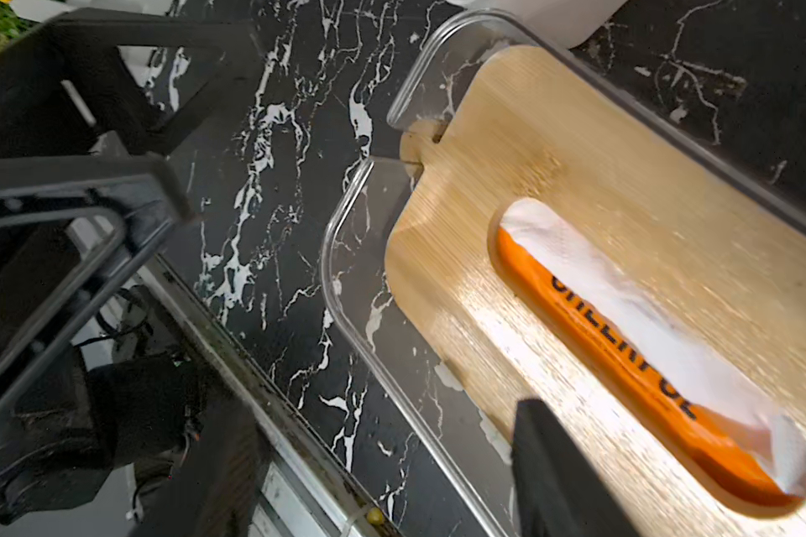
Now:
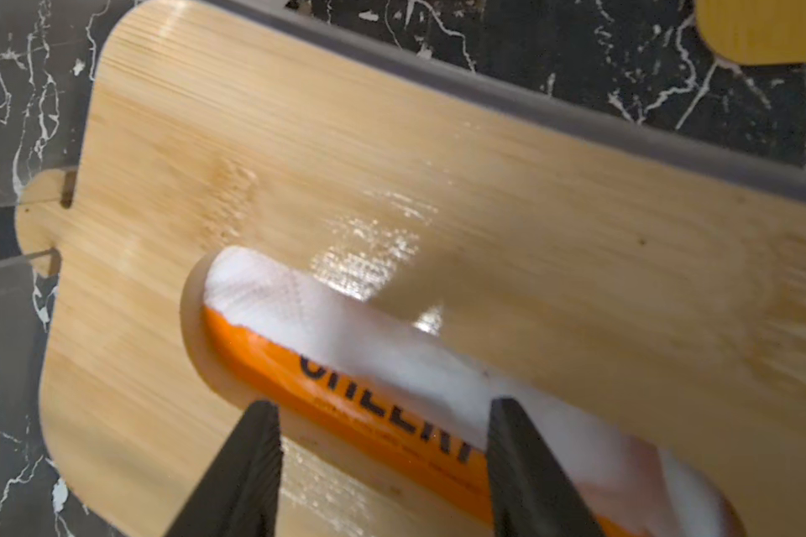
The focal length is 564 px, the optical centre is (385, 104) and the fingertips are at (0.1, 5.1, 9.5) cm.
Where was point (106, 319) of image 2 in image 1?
[443, 213]
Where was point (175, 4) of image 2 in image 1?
[540, 54]
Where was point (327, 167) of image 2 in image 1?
[610, 177]
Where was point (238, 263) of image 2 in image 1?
[529, 208]
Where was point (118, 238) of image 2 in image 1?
[464, 171]
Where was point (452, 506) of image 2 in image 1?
[627, 392]
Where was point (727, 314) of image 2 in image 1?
out of view
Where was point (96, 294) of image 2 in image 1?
[441, 197]
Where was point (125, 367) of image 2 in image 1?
[446, 241]
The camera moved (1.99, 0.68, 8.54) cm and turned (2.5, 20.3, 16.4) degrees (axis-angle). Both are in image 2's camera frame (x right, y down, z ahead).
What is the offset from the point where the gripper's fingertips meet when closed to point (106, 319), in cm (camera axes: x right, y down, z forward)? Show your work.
Same point in image 1: (443, 213)
Lens distortion: small
Without the rotation = (443, 213) rotated by (-2.5, -20.3, -16.4) degrees = (276, 248)
Disparity in x = 276 - 106 = 170 px
Pixels from centre = 276 - 385 = -109 px
Depth = (focal length · move right - pixels from centre · move ahead) / disparity = (564 · 1.99 - (-109) · 8.54) / 170 = (1122.36 - (-930.86)) / 170 = 2053.22 / 170 = 12.1 cm
Right of the camera ≈ -6.0 cm
Down from the camera ≈ 4.3 cm
From the fingertips = (right, down, depth) - fingertips = (-6.0, 4.3, 12.1) - (0.1, 5.1, 9.5) = (-6.1, -0.8, 2.6) cm
Is that point where the fingertips would close? no
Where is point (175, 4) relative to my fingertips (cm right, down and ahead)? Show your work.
Same point in image 1: (540, 54)
Lens distortion: small
Without the rotation = (540, 54) rotated by (-2.5, -20.3, -16.4) degrees = (323, 67)
Disparity in x = 323 - 175 = 148 px
Pixels from centre = 323 - 385 = -62 px
Depth = (focal length · move right - pixels from centre · move ahead) / disparity = (564 · 1.99 - (-62) · 8.54) / 148 = (1122.36 - (-529.48)) / 148 = 1651.84 / 148 = 11.2 cm
Right of the camera ≈ -4.1 cm
Down from the camera ≈ -1.8 cm
From the fingertips = (right, down, depth) - fingertips = (-4.1, -1.8, 11.2) - (0.1, 5.1, 9.5) = (-4.2, -6.9, 1.7) cm
Is that point where the fingertips would close? no
